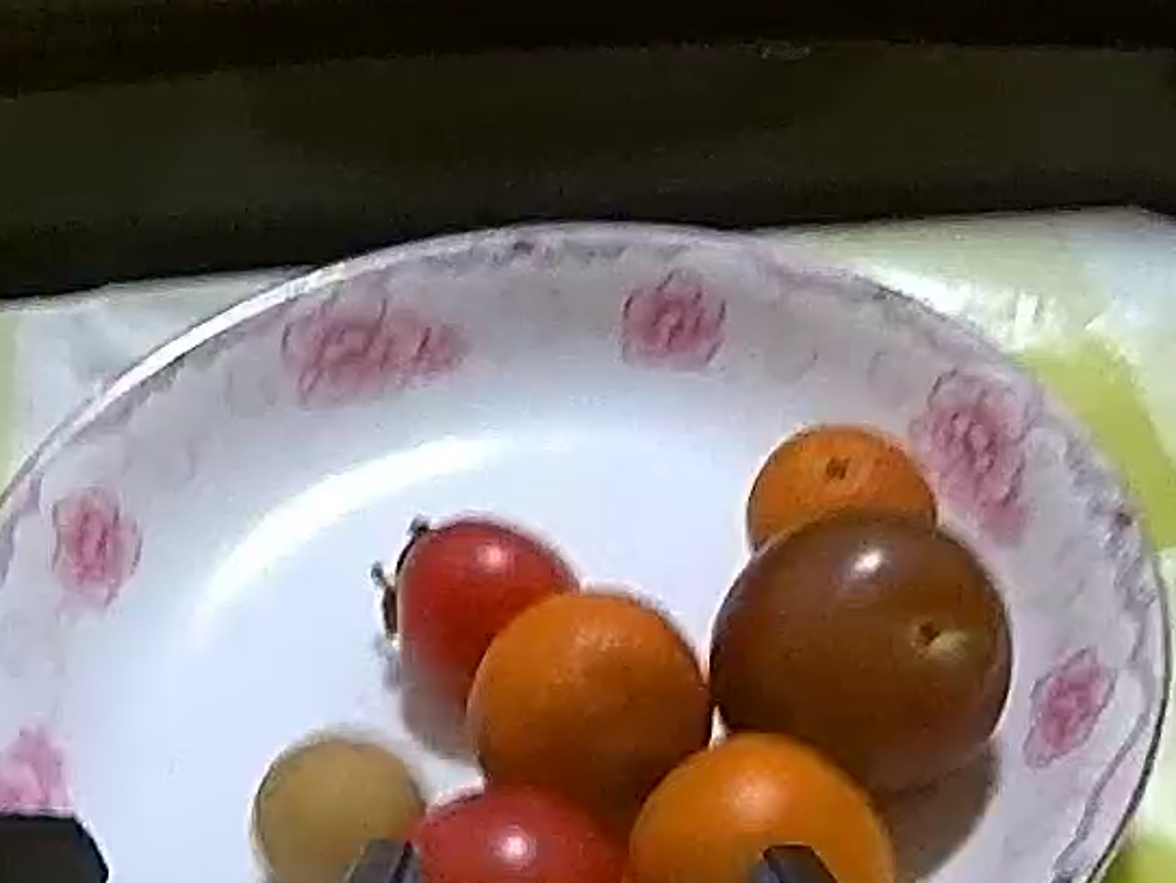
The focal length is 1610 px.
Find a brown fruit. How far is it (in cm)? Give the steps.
Location: (866, 643)
Edge pixels: (737, 582), (1004, 704)
Size in pixels = √((1004 − 737)² + (704 − 582)²) = 294 px
Physical size ≈ 4.0 cm
Distance from the camera = focal length × physical size ÷ size in pixels = 1610 × 4.0 ÷ 294 = 21.9 cm
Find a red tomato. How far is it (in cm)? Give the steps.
Location: (467, 573)
Edge pixels: (403, 650), (517, 531)
Size in pixels = √((517 − 403)² + (650 − 531)²) = 165 px
Physical size ≈ 2.5 cm
Distance from the camera = focal length × physical size ÷ size in pixels = 1610 × 2.5 ÷ 165 = 24.4 cm
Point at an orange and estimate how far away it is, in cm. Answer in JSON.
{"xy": [745, 799], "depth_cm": 19.5}
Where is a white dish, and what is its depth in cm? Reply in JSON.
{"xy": [165, 604], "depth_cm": 26.3}
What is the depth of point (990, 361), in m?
0.263
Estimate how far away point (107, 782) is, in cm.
23.5
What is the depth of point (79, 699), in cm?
24.3
